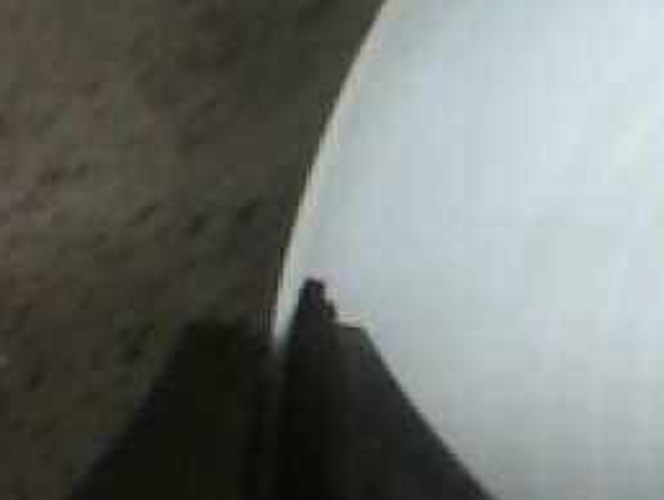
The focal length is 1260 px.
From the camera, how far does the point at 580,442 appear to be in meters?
0.164

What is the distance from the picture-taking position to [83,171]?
0.165 m

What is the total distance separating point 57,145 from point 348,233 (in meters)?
0.042

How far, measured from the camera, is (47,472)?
6.40 inches

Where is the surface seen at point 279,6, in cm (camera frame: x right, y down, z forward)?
(-0.7, -3.3, 17.1)

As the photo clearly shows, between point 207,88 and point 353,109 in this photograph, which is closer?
point 353,109

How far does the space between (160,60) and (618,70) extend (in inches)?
2.36

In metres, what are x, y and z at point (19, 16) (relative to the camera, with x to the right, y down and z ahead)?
(-0.042, -0.031, 0.164)

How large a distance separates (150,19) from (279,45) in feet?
0.059

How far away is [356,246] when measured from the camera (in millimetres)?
151

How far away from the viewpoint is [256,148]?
0.170m

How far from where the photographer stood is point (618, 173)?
6.41 inches

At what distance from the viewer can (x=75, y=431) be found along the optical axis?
6.45 inches

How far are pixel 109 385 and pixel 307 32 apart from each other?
0.054 metres

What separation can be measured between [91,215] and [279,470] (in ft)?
0.209

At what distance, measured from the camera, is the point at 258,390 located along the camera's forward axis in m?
0.107

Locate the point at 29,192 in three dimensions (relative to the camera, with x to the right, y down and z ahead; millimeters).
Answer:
(-40, -8, 164)

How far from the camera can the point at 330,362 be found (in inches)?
4.36

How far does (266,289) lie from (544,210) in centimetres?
3.8
